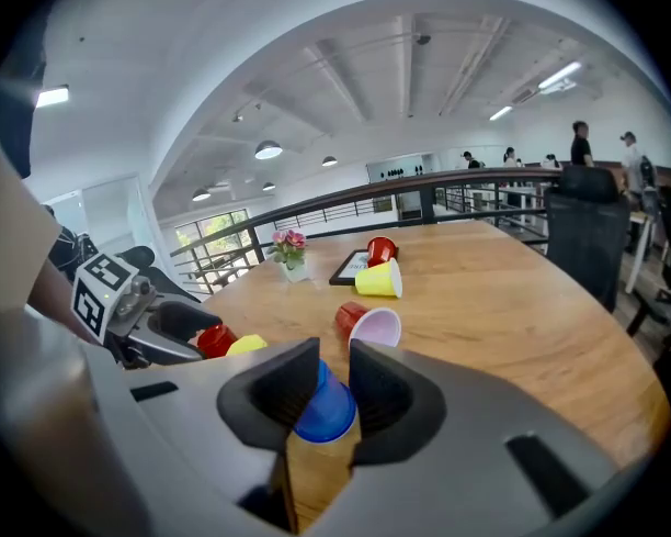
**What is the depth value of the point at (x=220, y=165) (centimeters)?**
373.9 cm, roughly.

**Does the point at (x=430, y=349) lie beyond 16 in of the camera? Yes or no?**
no

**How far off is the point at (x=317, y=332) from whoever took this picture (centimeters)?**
Roughly 26.9 cm from the viewpoint.

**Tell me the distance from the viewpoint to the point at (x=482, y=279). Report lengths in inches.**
Roughly 10.6 in from the viewpoint.

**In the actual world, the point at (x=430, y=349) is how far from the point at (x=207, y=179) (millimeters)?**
About 5913 mm, straight-line.

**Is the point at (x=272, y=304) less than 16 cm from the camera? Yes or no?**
no

